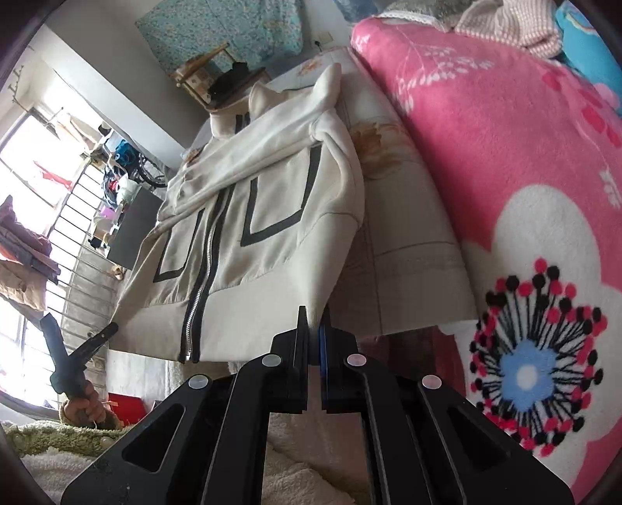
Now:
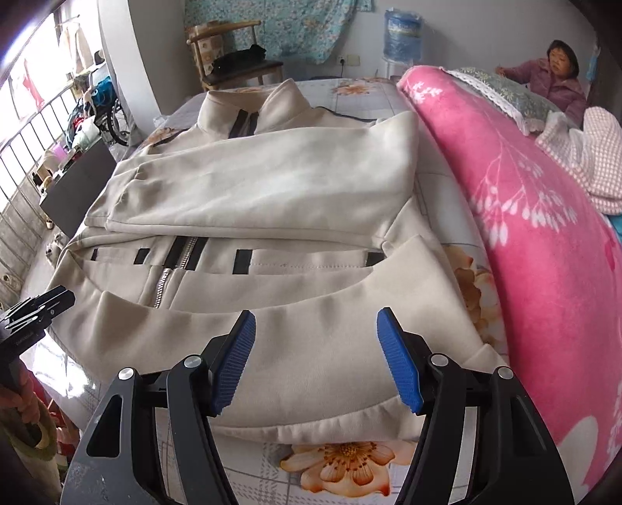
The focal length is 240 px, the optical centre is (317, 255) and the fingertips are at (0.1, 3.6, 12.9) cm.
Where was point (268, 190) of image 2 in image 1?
[258, 145]
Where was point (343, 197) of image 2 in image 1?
[290, 126]
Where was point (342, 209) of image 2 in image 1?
[290, 132]
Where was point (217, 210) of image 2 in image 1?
[235, 167]
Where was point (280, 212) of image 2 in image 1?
[262, 150]
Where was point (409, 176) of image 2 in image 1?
[329, 99]
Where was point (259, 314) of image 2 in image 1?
[263, 200]
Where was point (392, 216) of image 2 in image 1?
[313, 121]
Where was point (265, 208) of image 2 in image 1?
[257, 153]
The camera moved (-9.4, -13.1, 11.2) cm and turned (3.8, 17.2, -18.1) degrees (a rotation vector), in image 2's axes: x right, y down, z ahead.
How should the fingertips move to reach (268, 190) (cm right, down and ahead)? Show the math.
In image 1: (258, 145)
Lens distortion: too large to triangulate
Depth ~ 21.5 cm
Right of the camera ~ -4.6 cm
Down from the camera ~ -6.1 cm
From the fingertips = (right, down, depth) - fingertips = (-4.6, -6.1, 21.5) - (0.1, 3.6, 12.9) = (-4.7, -9.7, 8.6) cm
Is that point where the fingertips would close? no
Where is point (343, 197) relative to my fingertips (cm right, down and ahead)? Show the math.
In image 1: (290, 126)
Lens distortion: large, but it has little effect on this depth
Without the rotation = (290, 126) rotated by (-3.8, -17.2, 18.1) degrees = (257, 126)
Shift in x = 257 - 343 = -86 px
Pixels from centre = 257 - 317 = -60 px
Depth = (focal length * move right - pixels from centre * move ahead) / shift = (240 * (-9.4) - (-60) * 11.2) / (-86) = (-2256 - (-672)) / (-86) = -1584 / (-86) = 18.4 cm
Right of the camera = (x - centre x) * depth / focal length = (343 - 317) * 18.4 / 240 = 2.0 cm
Down from the camera = (y - centre y) * depth / focal length = (197 - 255) * 18.4 / 240 = -4.4 cm
From the fingertips = (right, down, depth) - fingertips = (2.0, -4.4, 18.4) - (0.1, 3.6, 12.9) = (1.9, -8.0, 5.5) cm
Is that point where the fingertips would close? no
